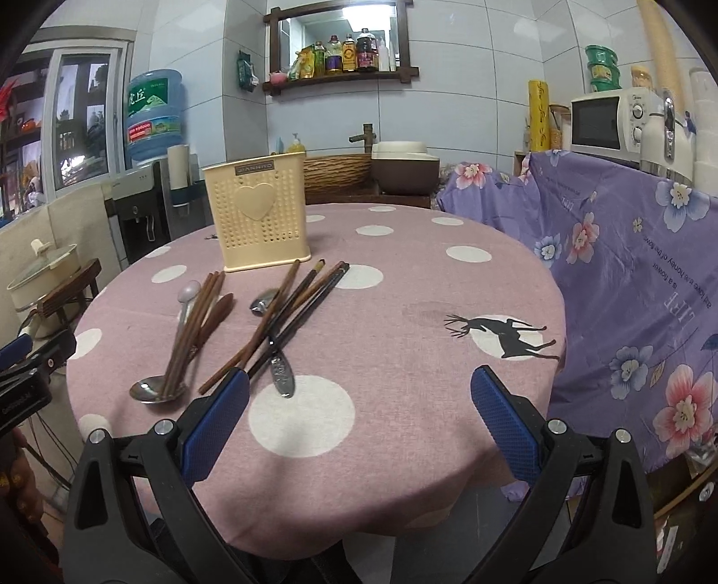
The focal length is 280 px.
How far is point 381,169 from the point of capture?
848mm

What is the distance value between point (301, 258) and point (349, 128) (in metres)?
1.096

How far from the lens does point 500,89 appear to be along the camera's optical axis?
968 mm

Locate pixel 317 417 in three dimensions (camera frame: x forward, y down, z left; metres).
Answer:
(0.160, 0.081, 0.027)

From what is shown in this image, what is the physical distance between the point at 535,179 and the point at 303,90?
1170 millimetres

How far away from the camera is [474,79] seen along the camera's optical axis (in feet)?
3.186

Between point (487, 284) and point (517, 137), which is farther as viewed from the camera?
point (517, 137)

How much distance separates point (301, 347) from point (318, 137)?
4.267 ft

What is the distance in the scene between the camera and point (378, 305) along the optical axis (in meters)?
0.279

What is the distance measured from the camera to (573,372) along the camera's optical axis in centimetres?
52.3

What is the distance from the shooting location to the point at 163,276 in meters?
0.377

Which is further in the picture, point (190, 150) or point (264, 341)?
point (190, 150)

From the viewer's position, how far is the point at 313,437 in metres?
0.147

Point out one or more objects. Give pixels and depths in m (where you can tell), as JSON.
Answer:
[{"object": "microwave", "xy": [605, 124]}, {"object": "pink dotted tablecloth", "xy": [404, 278], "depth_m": 0.329}, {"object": "cream perforated utensil holder", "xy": [258, 212], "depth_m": 0.343}, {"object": "long metal spoon", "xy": [157, 389], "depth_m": 0.149}, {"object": "purple floral cloth", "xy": [628, 251]}]

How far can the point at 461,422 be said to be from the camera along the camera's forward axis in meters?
0.149

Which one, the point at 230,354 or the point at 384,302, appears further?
the point at 384,302

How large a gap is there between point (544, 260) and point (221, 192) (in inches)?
37.35

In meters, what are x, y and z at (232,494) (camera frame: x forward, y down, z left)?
(0.107, 0.111, 0.069)
